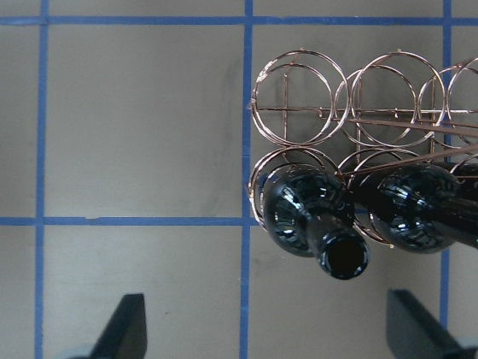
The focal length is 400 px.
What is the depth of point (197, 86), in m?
0.467
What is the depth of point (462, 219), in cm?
24.3
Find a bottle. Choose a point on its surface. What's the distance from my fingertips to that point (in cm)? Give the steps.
Where the fingertips would meet: at (263, 298), depth ≈ 16.0 cm
Bottle: at (306, 204), depth ≈ 29.2 cm
Ahead = object depth − fingertip depth = 29.2 − 16.0 = 13.2 cm
Right of the fingertips ≈ 4.2 cm
Down from the fingertips ≈ -2.2 cm
Total distance = √(ahead² + right² + down²) = √(13.2² + 4.2² + (-2.2)²) = 14.0 cm
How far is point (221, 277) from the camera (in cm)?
47.2
